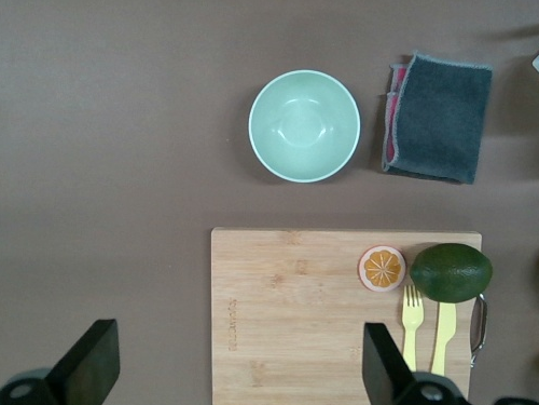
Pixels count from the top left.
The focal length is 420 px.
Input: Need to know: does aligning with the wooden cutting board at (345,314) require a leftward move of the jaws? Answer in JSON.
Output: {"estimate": false}
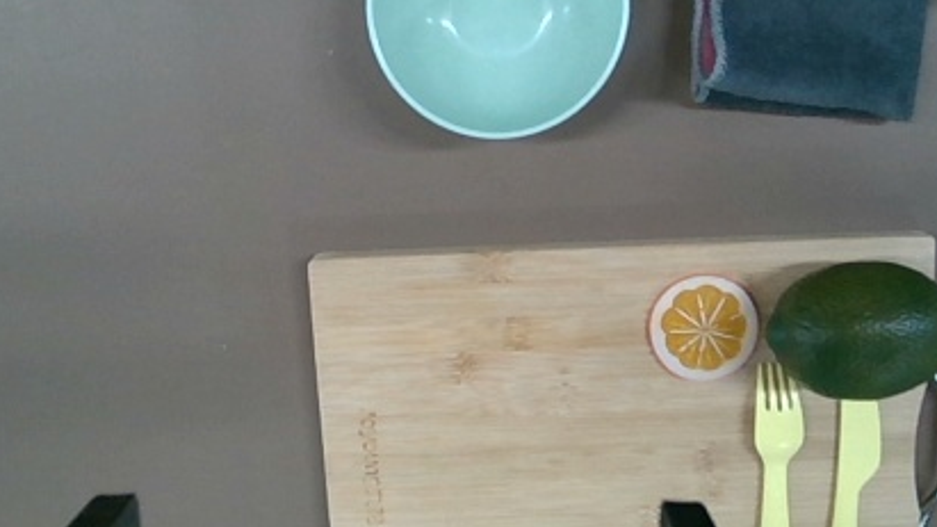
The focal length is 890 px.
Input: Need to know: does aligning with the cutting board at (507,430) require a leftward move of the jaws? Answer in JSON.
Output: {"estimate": false}
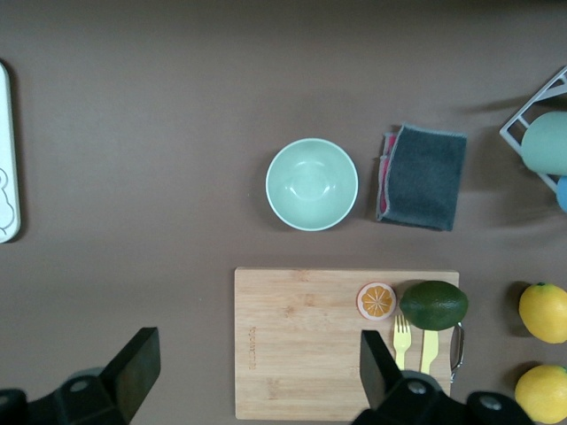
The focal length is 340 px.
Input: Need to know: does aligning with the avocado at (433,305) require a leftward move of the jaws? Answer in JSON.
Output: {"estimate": false}
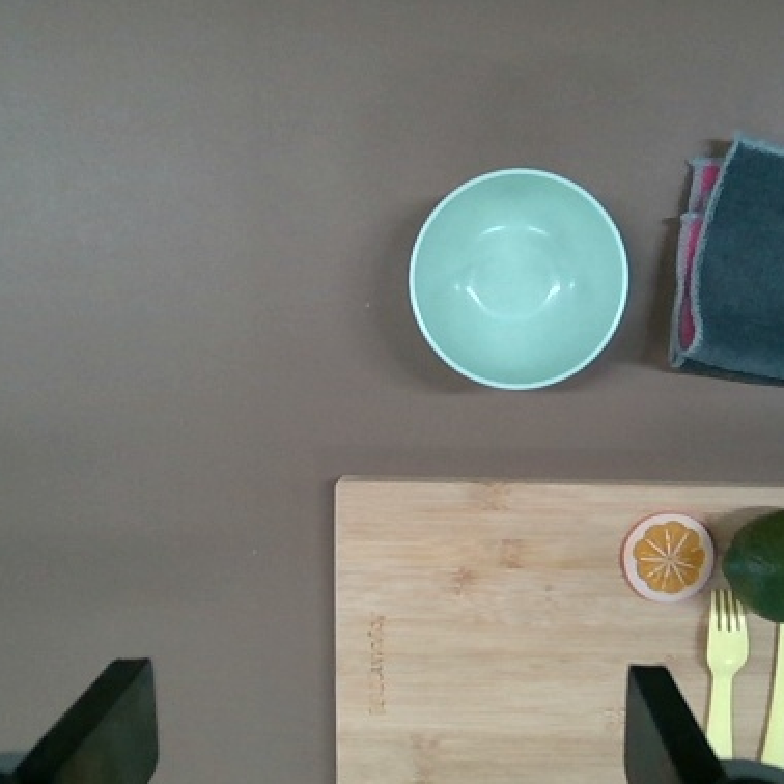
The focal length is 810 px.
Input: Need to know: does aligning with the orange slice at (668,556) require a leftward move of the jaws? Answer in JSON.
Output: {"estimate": false}
